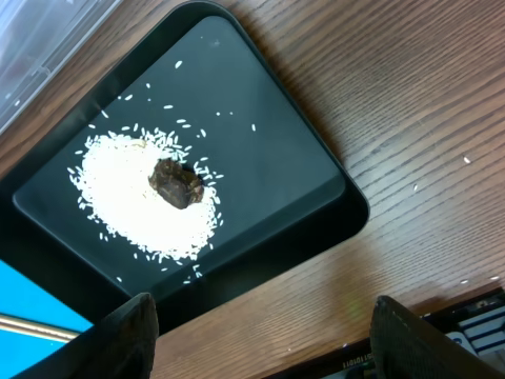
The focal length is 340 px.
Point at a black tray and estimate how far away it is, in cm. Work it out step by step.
Pixel: (291, 206)
Endpoints: (79, 103), (256, 284)
Span in pixels = sqrt((256 - 79)^2 + (284 - 103)^2) = 253 px
True span ≈ 19.9 cm
Distance = focal length * true span / span in pixels = 340 * 19.9 / 253 = 26.7 cm
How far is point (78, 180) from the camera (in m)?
0.284
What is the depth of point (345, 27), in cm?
21.8
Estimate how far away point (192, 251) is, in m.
0.317
